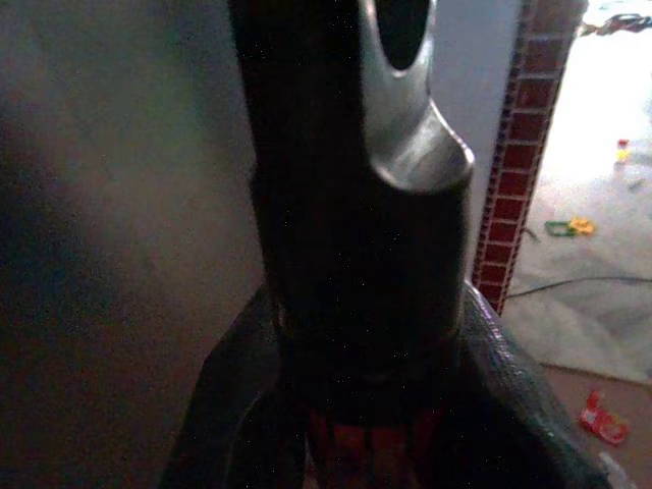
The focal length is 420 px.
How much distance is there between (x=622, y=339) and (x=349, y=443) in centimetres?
112.4

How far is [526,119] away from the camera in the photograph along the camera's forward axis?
61.3 cm

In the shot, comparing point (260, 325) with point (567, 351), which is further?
point (567, 351)

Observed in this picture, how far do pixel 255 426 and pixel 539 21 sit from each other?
0.636 m

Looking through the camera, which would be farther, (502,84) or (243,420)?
(502,84)

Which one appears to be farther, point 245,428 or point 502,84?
point 502,84

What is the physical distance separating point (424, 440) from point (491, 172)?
68.4 centimetres

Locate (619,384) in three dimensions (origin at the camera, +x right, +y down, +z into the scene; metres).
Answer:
(0.607, 0.302, 0.866)

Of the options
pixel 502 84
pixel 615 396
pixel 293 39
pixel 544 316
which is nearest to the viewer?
pixel 293 39

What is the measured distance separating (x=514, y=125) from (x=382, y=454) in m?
0.656

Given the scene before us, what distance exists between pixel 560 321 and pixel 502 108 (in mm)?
625

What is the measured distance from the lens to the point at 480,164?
680 millimetres

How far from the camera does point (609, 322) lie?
98.7 cm

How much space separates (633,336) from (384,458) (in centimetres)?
113.6

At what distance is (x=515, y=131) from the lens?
629 millimetres

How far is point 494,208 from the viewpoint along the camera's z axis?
71.6 centimetres

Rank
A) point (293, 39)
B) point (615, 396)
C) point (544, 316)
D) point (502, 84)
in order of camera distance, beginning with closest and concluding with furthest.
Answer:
point (293, 39), point (502, 84), point (615, 396), point (544, 316)

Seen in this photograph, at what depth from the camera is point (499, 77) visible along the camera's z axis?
595mm

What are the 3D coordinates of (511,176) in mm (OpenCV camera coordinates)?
(295, -103, 673)

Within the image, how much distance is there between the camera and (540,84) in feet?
1.900

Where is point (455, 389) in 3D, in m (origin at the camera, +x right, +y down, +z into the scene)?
(0.019, 0.023, 0.063)

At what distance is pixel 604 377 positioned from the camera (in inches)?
34.65

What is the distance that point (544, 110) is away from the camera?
23.57 inches
